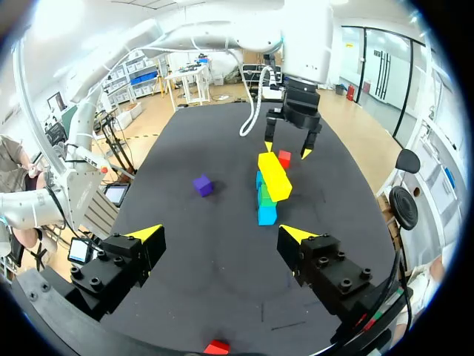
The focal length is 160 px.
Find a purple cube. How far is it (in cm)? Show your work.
Pixel: (203, 185)
Edge pixels: (198, 178), (209, 194)
Apparent size = √((209 − 198)² + (194 − 178)²) = 19 px
Actual size ≈ 4.2 cm
Distance = focal length × actual size / apparent size = 160 × 4.2 / 19 = 35.4 cm
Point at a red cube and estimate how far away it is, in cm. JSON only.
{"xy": [284, 156], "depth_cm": 37.6}
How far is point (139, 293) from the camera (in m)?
0.190
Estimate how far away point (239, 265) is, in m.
0.235
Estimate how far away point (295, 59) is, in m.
0.209
